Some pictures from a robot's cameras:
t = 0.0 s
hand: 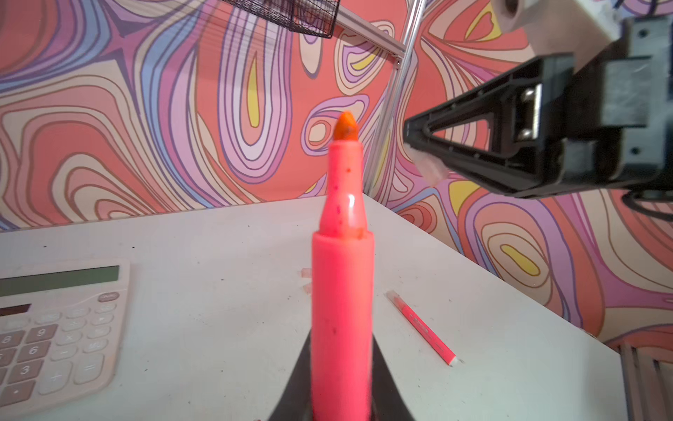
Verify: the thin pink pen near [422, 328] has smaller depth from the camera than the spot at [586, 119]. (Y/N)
N
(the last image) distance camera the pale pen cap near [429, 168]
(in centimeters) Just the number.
16.2
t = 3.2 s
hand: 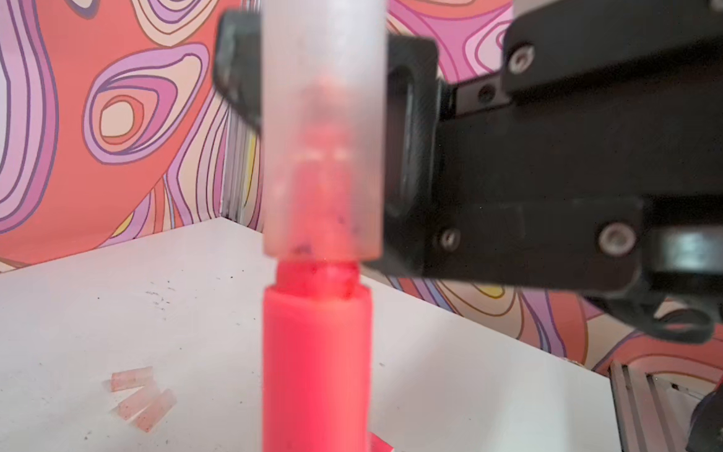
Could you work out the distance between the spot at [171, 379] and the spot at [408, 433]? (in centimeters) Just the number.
23.7
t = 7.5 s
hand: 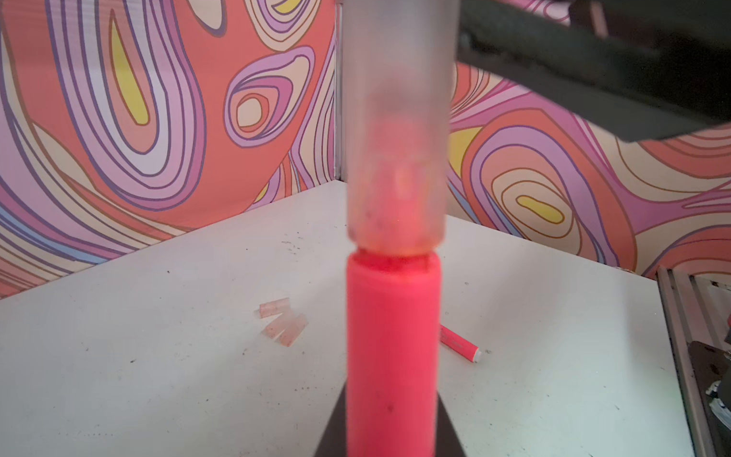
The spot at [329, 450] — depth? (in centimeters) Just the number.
7.0
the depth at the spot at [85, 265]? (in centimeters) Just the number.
52.6
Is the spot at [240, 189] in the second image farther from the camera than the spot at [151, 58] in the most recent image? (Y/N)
Y
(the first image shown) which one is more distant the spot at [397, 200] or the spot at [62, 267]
spot at [397, 200]
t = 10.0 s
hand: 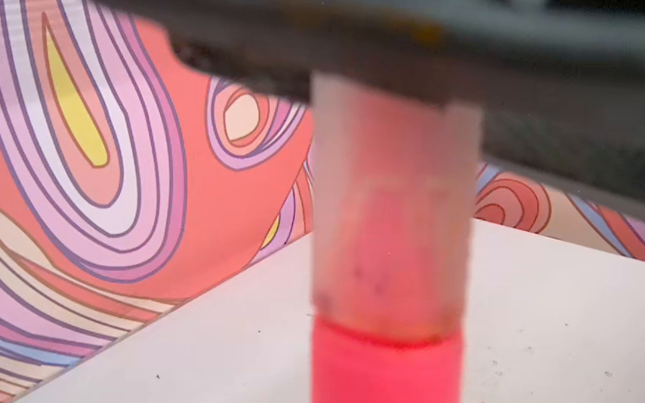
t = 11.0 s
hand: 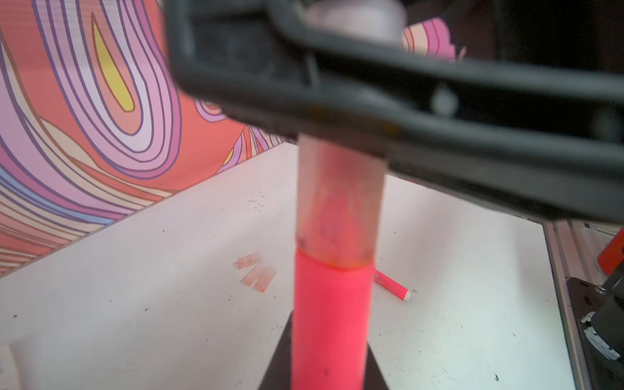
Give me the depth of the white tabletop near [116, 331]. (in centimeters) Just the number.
32.7
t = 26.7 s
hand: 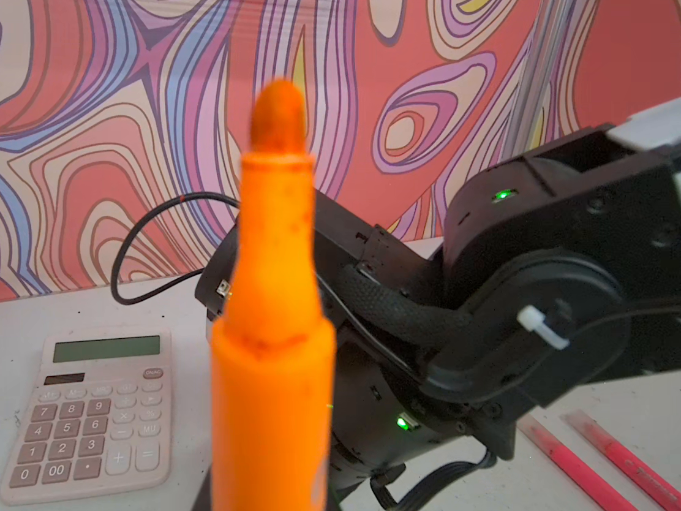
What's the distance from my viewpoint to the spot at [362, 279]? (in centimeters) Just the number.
15.6
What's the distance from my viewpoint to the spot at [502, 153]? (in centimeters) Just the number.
89.1
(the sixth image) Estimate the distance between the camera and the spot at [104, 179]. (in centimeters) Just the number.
50.8
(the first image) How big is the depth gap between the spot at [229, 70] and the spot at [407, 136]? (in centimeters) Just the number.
33.5
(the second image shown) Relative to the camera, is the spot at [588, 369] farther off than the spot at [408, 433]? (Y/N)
Y
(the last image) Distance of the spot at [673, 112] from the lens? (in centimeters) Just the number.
15.6
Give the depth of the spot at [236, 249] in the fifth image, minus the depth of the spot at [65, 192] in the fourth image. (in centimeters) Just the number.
-13.6
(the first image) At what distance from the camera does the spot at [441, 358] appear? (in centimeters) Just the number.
34.2
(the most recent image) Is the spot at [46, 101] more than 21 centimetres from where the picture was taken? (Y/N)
Y
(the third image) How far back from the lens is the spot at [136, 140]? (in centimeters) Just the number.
53.2
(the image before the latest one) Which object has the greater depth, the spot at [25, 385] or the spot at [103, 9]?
spot at [103, 9]
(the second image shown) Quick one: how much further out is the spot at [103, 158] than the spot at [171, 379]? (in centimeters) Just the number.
22.0
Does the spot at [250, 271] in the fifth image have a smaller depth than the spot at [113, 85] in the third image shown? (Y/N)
Y
